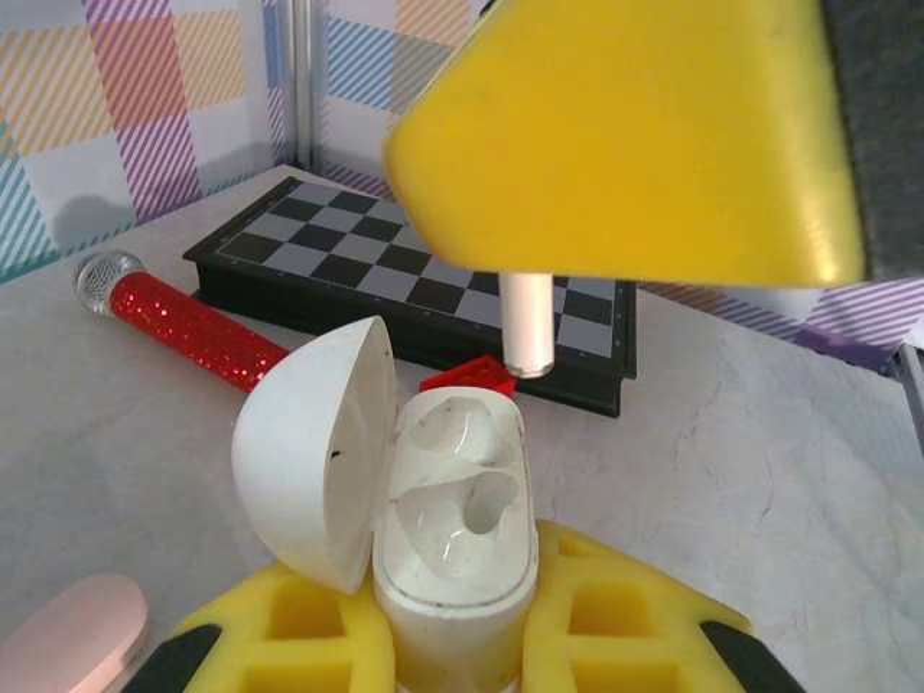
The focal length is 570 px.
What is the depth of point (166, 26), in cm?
53.1
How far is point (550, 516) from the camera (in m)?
0.349
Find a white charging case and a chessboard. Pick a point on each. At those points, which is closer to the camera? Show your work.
White charging case: at (344, 480), depth ≈ 6.5 cm
Chessboard: at (315, 259), depth ≈ 46.4 cm
Compare the depths: 6.5 < 46.4
Closer to the camera: white charging case
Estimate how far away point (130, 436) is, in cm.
35.1
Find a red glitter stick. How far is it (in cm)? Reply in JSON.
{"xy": [113, 285], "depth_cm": 40.5}
